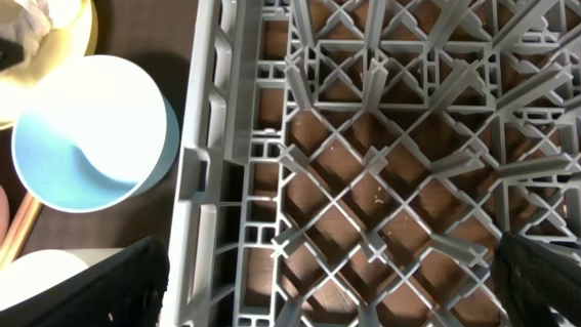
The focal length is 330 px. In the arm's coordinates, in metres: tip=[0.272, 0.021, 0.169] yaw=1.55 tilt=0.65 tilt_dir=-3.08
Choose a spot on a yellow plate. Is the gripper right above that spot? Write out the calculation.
Yellow plate: at (69, 42)
Spot straight below the gripper: (338, 232)
Error right in the picture: about -0.251 m
Error up in the picture: about 0.168 m
Picture right, in the arm's axes = (cos(yaw), sin(yaw)) = (cos(1.55), sin(1.55)) = (0.021, 1.000)
Picture up, in the arm's axes = (-sin(yaw), cos(yaw)) = (-1.000, 0.021)
Move = error right * picture right + error up * picture up = -0.251 * (0.021, 1.000) + 0.168 * (-1.000, 0.021) = (-0.173, -0.247) m
Goal = tip + move = (0.272, 0.021) + (-0.173, -0.247) = (0.099, -0.226) m
Distance to move = sqrt((-0.173)^2 + (-0.247)^2) = 0.302 m
Lined up (within 0.02 m)? 0.302 >= 0.02, so no
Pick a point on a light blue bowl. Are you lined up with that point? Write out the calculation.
Light blue bowl: at (63, 177)
Spot straight below the gripper: (338, 232)
Error right in the picture: about -0.220 m
Error up in the picture: about 0.039 m
Picture right, in the arm's axes = (cos(yaw), sin(yaw)) = (cos(1.55), sin(1.55)) = (0.021, 1.000)
Picture up, in the arm's axes = (-sin(yaw), cos(yaw)) = (-1.000, 0.021)
Move = error right * picture right + error up * picture up = -0.220 * (0.021, 1.000) + 0.039 * (-1.000, 0.021) = (-0.044, -0.219) m
Goal = tip + move = (0.272, 0.021) + (-0.044, -0.219) = (0.228, -0.198) m
Distance to move = sqrt((-0.044)^2 + (-0.219)^2) = 0.223 m
Lined up (within 0.02 m)? 0.223 >= 0.02, so no
